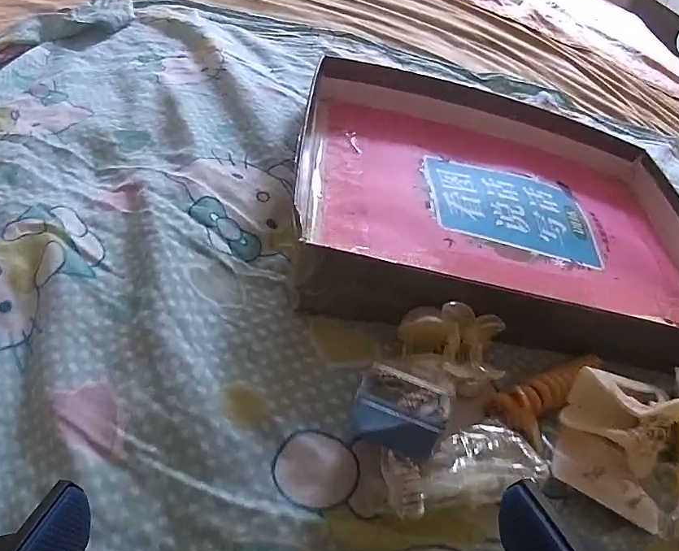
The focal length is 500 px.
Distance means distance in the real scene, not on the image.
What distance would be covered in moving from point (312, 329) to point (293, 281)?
0.075 ft

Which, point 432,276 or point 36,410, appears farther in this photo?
point 432,276

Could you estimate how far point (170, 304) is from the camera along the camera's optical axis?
0.210 metres

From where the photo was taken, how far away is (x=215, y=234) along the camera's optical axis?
0.249 metres

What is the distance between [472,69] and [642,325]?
1.290ft

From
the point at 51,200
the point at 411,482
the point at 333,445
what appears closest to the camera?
the point at 411,482

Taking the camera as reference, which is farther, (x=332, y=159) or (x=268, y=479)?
(x=332, y=159)

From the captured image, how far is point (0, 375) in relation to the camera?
17.1cm

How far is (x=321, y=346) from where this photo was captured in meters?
0.215

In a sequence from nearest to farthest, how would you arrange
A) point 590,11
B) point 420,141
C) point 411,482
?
point 411,482 → point 420,141 → point 590,11

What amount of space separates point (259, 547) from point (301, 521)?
0.68 inches

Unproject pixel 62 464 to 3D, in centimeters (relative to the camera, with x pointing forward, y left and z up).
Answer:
(15.4, 10.2, -6.7)

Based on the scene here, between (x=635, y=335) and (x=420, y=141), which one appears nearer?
(x=635, y=335)

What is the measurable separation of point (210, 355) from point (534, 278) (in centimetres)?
18.9

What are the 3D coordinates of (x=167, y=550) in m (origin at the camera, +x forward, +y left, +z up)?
(0.145, 0.058, -0.093)

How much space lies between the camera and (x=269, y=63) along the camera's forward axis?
0.423 meters

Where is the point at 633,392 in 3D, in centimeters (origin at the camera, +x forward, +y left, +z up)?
(20.0, -13.8, -4.8)

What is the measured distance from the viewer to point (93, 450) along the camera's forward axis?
16.0 cm

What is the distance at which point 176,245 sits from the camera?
9.16 inches

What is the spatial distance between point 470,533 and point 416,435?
51 millimetres

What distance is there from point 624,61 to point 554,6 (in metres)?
0.282

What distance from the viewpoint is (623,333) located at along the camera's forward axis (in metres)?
0.226

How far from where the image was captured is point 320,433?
18.5cm
